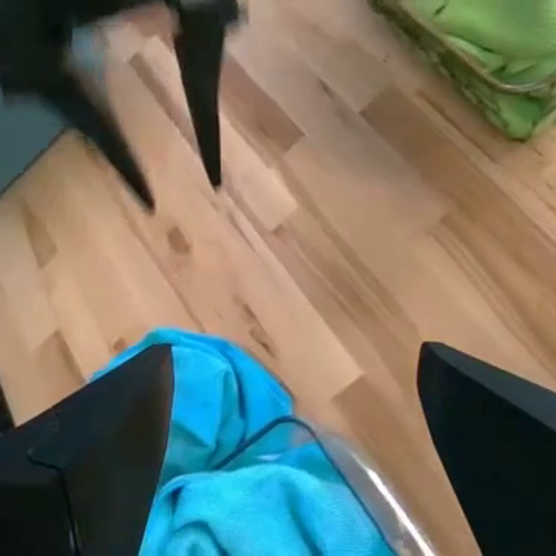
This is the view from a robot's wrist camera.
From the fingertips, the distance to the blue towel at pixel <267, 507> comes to 192 millimetres.
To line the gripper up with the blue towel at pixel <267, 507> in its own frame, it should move 4 millimetres left and 155 millimetres down.
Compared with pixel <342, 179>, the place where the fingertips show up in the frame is lower.
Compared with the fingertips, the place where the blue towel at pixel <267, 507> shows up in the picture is lower.
